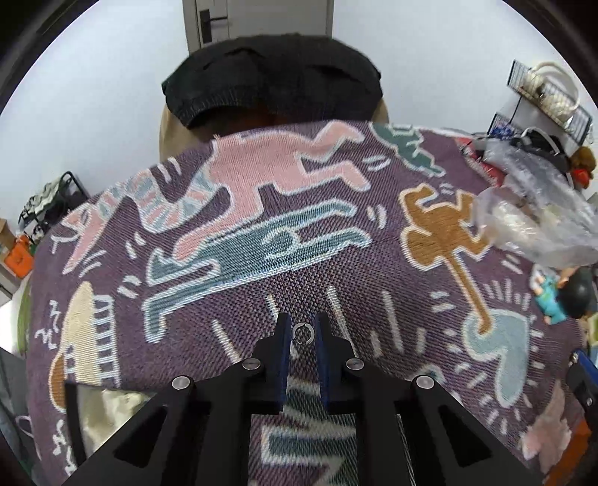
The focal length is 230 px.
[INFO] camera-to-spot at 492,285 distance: 18.6 centimeters
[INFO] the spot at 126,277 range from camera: 18.7 centimeters
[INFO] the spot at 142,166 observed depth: 110.3 centimeters
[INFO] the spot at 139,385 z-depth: 13.5 centimeters
